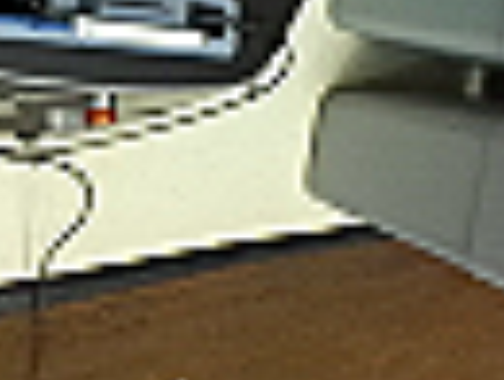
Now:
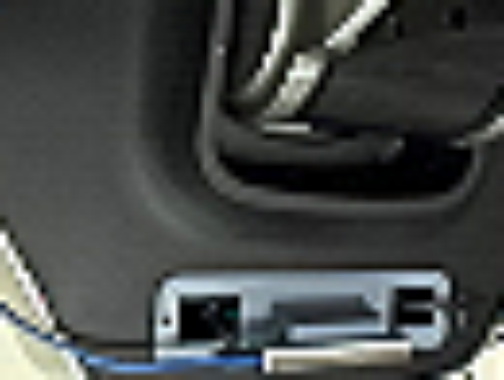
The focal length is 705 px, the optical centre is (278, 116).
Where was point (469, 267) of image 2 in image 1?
out of view
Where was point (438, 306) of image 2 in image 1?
[227, 21]
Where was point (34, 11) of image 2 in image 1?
out of view
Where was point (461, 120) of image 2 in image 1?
out of view
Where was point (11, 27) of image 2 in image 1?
out of view
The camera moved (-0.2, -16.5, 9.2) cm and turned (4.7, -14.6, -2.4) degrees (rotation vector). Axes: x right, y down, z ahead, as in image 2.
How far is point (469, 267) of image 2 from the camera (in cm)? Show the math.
Match in image 1: out of view, so can't triangulate
Estimated depth ≈ 52.5 cm
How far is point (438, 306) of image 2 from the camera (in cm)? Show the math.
Match in image 1: (227, 21)
Lens distortion: small
With the camera's turn undone = (227, 21) rotated by (-4.7, 14.6, 2.4) degrees = (411, 80)
Parallax in y = 80 - 306 = -226 px
Pixels from centre = 80 - 116 = -36 px
Depth = (focal length · move down - pixels from centre · move ahead) / parallax = (705 · (-16.5) - (-36) · 9.2) / (-226) = (-11632.5 - (-331.2)) / (-226) = -11301.3 / (-226) = 50.0 cm
